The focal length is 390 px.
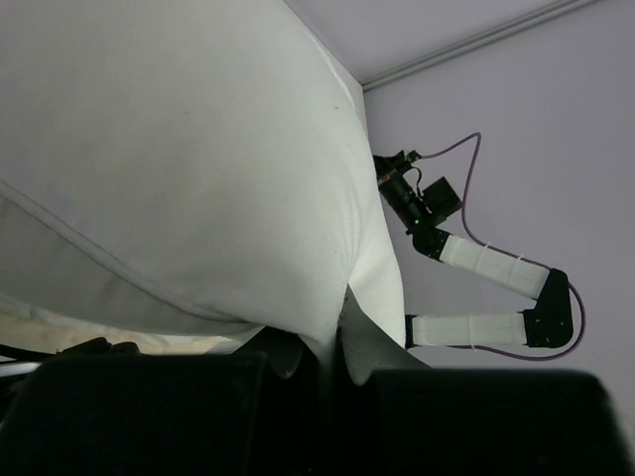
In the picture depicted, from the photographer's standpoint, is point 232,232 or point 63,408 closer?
point 63,408

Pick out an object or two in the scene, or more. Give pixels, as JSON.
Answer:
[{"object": "pillow", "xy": [179, 149]}]

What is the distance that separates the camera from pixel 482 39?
3.451 feet

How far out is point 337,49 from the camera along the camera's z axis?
3.443 ft

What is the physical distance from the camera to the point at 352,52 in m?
1.07

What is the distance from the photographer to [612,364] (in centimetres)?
82.5

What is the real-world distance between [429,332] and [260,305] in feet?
2.23

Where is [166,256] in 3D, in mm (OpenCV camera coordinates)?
(-40, 5, 99)

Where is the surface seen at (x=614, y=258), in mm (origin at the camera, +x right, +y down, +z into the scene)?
(648, 44, 849)

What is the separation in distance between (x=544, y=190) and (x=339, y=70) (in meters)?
0.63

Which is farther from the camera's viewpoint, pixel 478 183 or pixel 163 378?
pixel 478 183

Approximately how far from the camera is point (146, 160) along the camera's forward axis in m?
0.10

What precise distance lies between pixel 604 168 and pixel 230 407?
1091mm

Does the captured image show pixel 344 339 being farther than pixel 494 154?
No

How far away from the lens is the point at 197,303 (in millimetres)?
96

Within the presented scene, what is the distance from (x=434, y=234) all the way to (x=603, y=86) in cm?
59.7

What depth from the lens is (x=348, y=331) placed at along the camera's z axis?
9.3cm

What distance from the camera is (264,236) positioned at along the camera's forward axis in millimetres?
104
